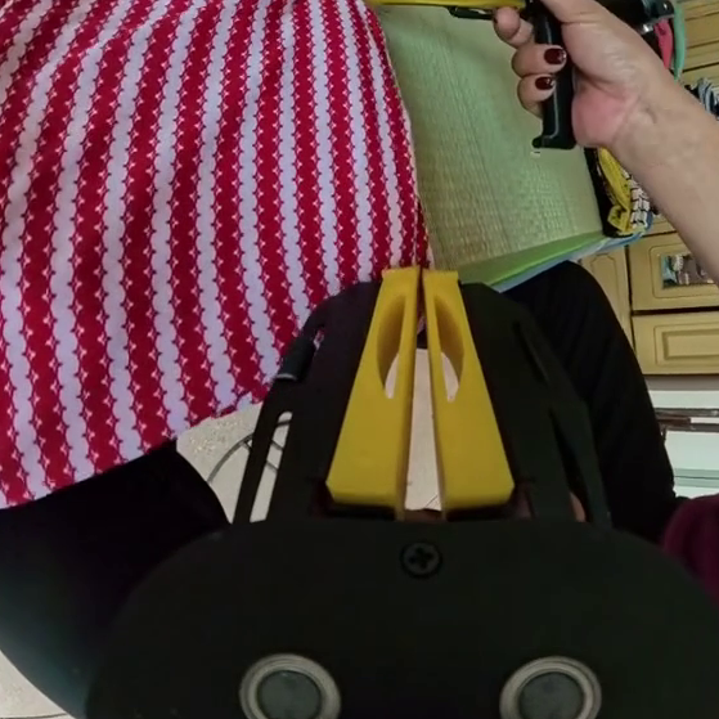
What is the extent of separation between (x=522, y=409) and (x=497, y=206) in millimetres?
325

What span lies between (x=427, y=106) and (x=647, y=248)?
1.899 meters

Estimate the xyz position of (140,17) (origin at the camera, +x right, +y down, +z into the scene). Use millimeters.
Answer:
(-123, -160, 111)

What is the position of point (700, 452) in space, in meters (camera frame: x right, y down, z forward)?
(1.914, 0.661, 1.496)

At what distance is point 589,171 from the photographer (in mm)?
613

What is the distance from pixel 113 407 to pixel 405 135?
214 millimetres

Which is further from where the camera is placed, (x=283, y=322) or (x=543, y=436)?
(x=283, y=322)

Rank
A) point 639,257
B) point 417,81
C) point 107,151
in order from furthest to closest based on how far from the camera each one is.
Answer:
point 639,257
point 417,81
point 107,151

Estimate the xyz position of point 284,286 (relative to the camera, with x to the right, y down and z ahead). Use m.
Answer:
(-0.036, -0.034, 0.170)

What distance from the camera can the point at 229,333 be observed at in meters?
0.159

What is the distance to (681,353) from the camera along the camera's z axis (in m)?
1.476

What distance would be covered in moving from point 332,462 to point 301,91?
0.186 m

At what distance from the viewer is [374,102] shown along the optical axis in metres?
0.181

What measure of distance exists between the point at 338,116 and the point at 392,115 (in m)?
0.040

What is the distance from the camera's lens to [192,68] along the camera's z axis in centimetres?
13.1

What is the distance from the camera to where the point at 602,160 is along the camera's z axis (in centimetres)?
56.9

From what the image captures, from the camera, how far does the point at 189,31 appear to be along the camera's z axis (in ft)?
0.410

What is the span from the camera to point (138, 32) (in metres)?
0.112

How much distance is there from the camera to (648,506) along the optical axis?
354mm

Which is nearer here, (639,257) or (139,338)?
(139,338)

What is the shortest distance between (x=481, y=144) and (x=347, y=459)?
36.7 centimetres

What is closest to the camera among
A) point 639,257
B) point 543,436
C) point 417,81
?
point 543,436

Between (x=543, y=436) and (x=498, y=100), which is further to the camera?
(x=498, y=100)
